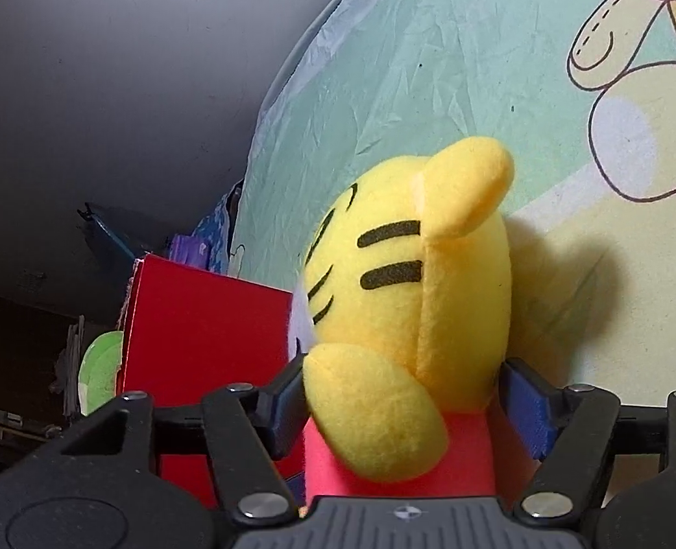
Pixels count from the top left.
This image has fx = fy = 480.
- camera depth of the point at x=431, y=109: 267 mm
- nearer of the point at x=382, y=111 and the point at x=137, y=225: the point at x=382, y=111
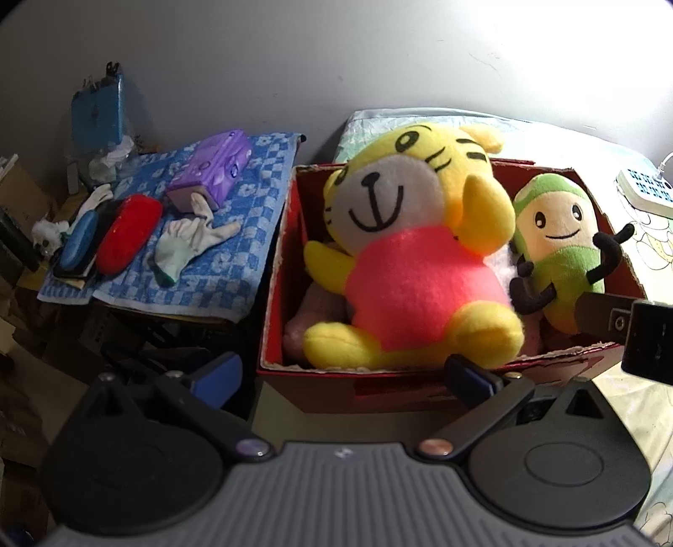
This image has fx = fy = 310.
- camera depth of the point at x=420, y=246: 162 mm
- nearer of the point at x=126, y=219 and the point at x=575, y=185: the point at x=575, y=185
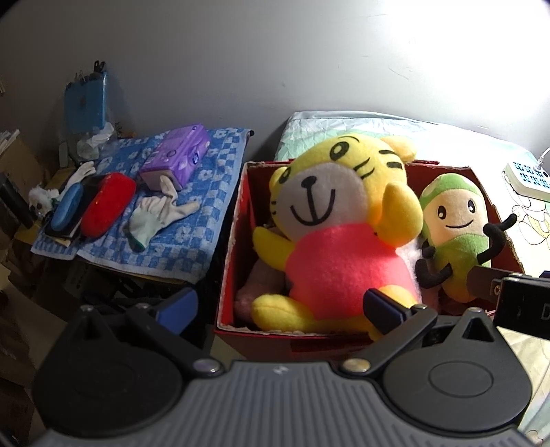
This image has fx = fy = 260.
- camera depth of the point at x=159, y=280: 364 mm
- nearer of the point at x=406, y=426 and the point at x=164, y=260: the point at x=406, y=426
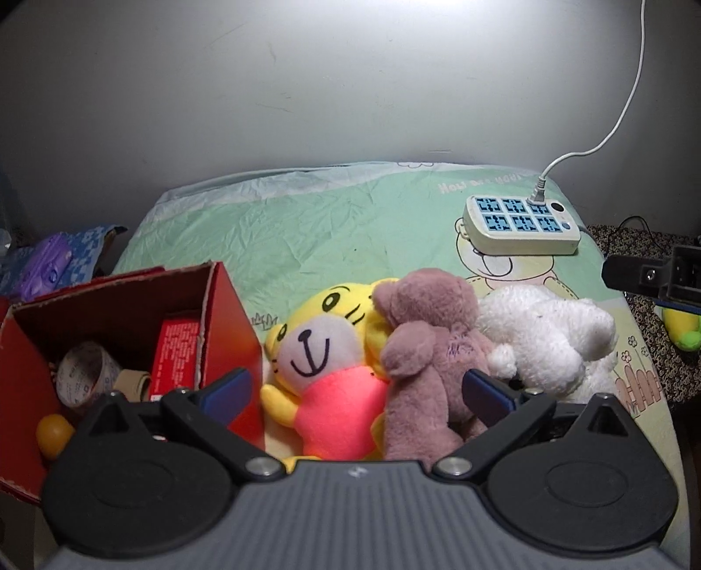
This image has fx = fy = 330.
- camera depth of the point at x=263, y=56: 381 mm
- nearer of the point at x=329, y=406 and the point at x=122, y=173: the point at x=329, y=406
